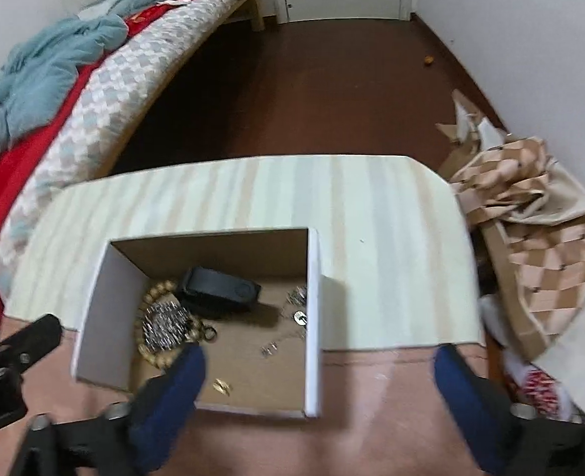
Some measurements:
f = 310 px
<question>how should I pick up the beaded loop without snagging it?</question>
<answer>Pinch it gently at one spot and lift slowly straight up, checking that nothing else is tangled with it.</answer>
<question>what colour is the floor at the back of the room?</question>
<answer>It's a dark reddish brown.</answer>
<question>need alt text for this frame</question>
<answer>An open box holding jewelry and a black object sits on a striped surface, with the dark ends of a gripper in the foreground.</answer>
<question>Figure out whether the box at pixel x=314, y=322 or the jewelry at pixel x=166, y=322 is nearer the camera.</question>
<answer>box</answer>
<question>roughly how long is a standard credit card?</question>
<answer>A standard credit card is about 85.6 mm long.</answer>
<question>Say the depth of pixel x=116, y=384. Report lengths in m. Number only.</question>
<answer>0.216</answer>
